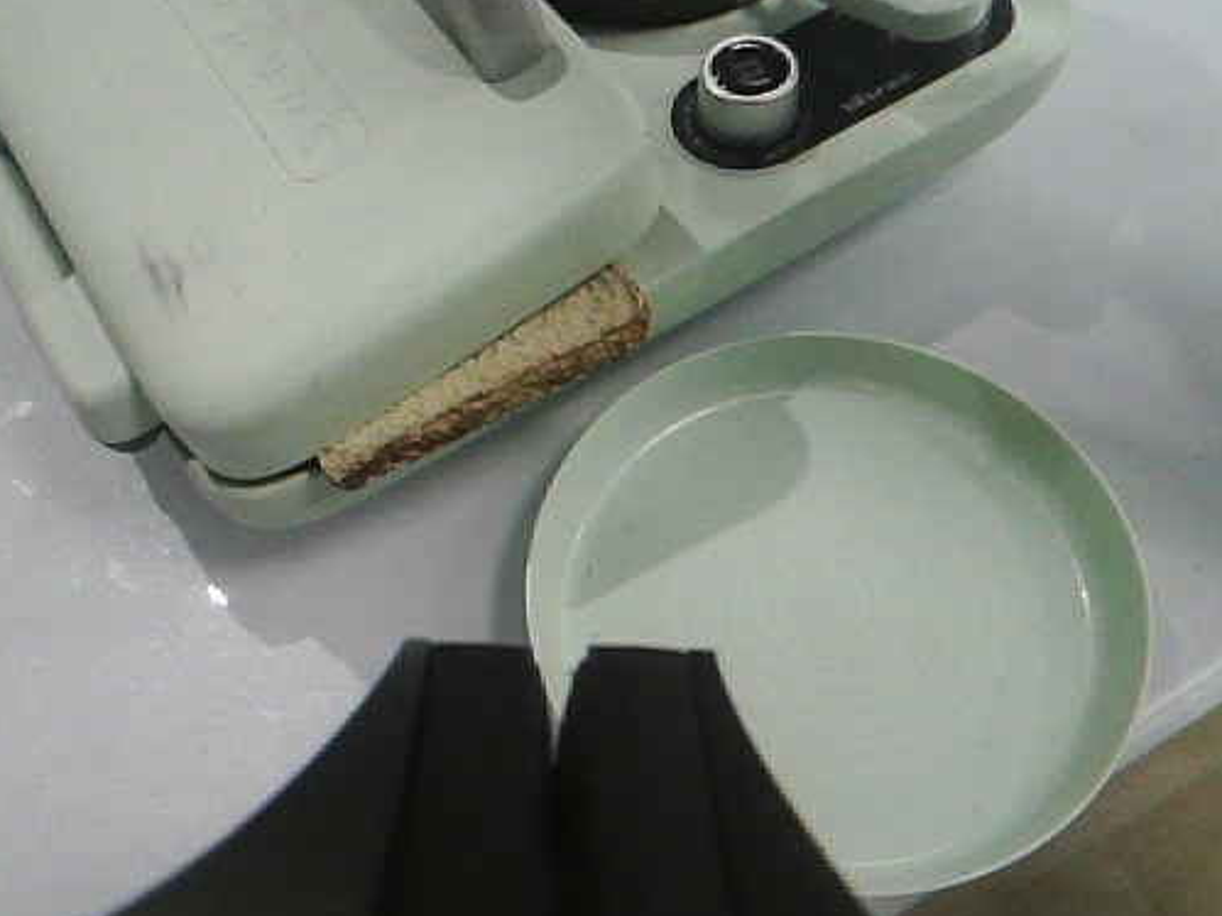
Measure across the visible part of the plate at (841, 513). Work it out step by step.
True size: about 18.2 cm
Opposite edges: (588, 431), (1117, 753)
Apparent size = sqrt((1117 - 588)^2 + (753 - 431)^2) = 619 px
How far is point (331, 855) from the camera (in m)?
0.080
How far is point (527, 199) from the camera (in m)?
0.334
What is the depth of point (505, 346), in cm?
35.3
